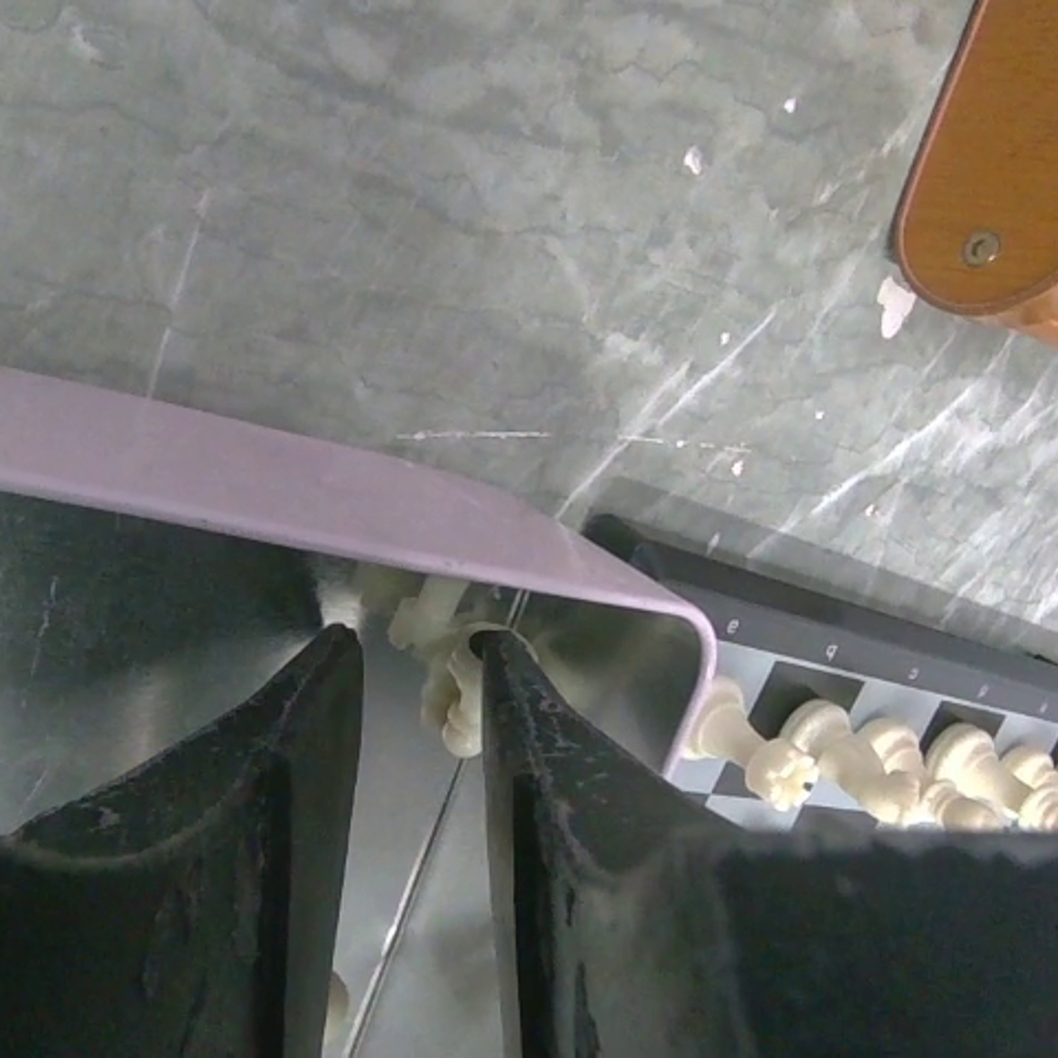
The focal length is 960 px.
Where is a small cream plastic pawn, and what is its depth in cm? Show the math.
Pixel: (878, 794)
Edge pixels: (798, 711), (910, 810)
Apparent size = sqrt((910 - 798)^2 + (810 - 711)^2) = 149 px
Real size ≈ 2.8 cm
Distance from the camera = focal length * real size / apparent size = 960 * 2.8 / 149 = 18.0 cm
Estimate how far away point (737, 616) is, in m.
0.182
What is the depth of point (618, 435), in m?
0.175
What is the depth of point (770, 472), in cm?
19.7
